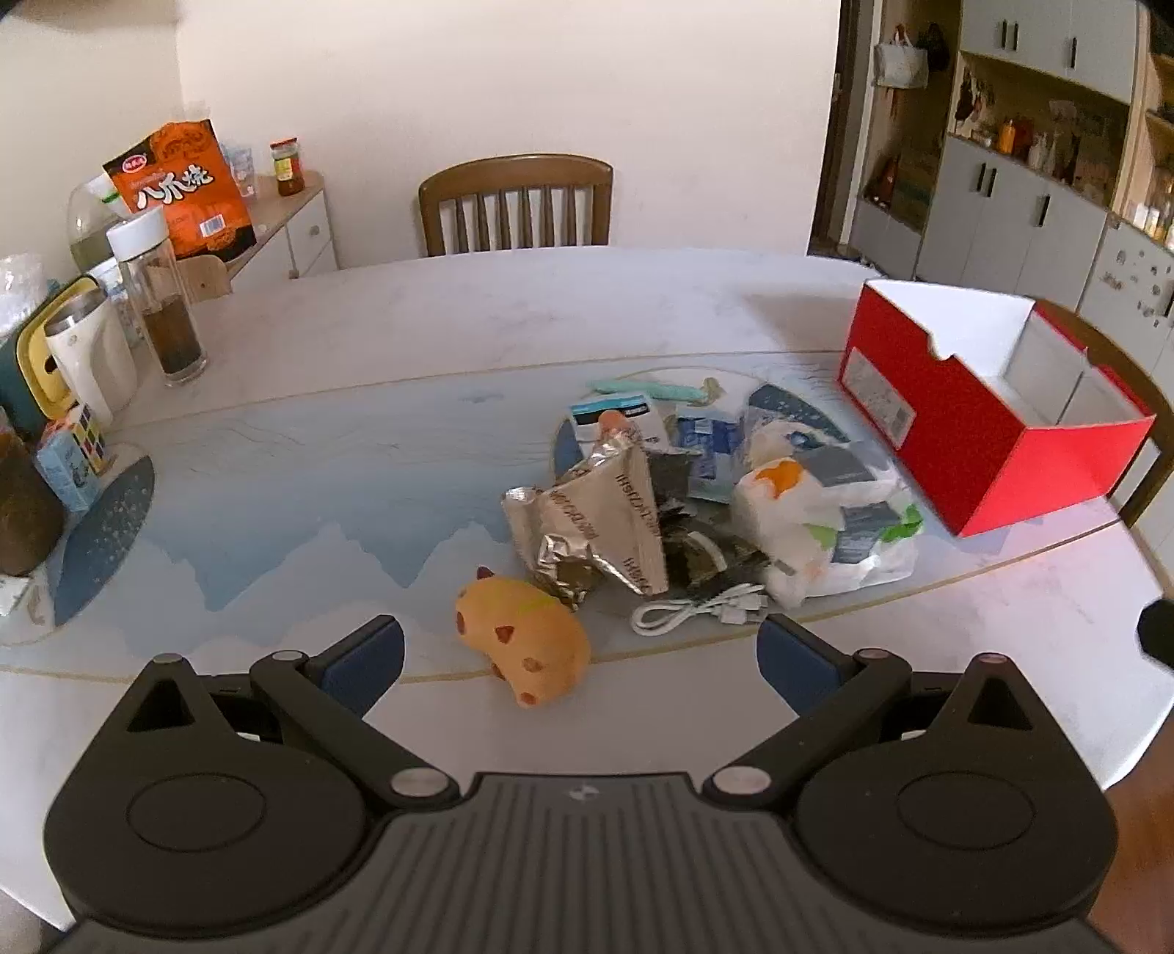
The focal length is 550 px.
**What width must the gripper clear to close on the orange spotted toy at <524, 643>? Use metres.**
0.048 metres.

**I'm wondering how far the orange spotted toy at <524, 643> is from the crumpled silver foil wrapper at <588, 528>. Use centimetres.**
7.9 centimetres.

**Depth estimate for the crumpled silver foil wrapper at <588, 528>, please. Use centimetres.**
30.7 centimetres.

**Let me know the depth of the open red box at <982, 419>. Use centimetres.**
31.8 centimetres.

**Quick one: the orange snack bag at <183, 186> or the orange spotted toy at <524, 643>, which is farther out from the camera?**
The orange snack bag.

